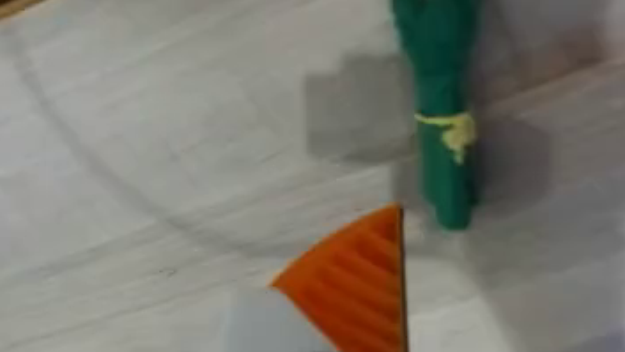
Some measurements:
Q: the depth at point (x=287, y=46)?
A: Approx. 27.7 cm
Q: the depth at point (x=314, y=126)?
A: Approx. 28.5 cm
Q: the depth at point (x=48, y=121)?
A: Approx. 30.9 cm
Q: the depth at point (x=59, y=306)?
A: Approx. 33.5 cm
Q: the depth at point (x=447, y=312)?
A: Approx. 30.1 cm
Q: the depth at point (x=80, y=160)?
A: Approx. 31.1 cm
